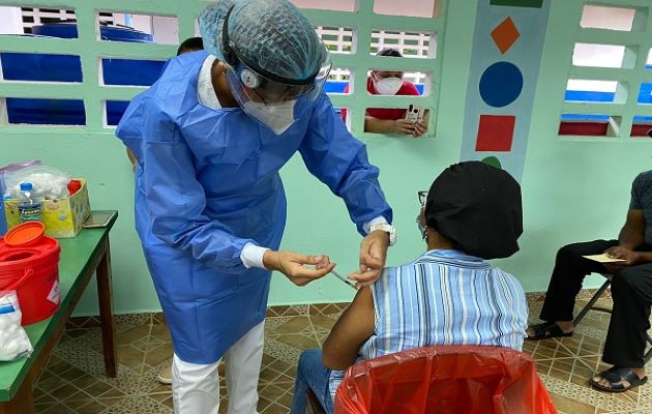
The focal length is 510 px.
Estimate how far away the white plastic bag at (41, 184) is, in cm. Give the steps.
Endpoints: (3, 178), (71, 178)
Physical span ~ 21.9 cm
Span in pixels = 71 - 3 = 68 px
Depth = focal length * physical span / span in pixels = 510 * 21.9 / 68 = 164.2 cm
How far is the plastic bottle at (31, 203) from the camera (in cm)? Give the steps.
Endpoints: (29, 182), (31, 221)
Physical span ~ 12.1 cm
Span in pixels = sqrt((31 - 29)**2 + (221 - 182)**2) = 39 px
Depth = focal length * physical span / span in pixels = 510 * 12.1 / 39 = 158.2 cm
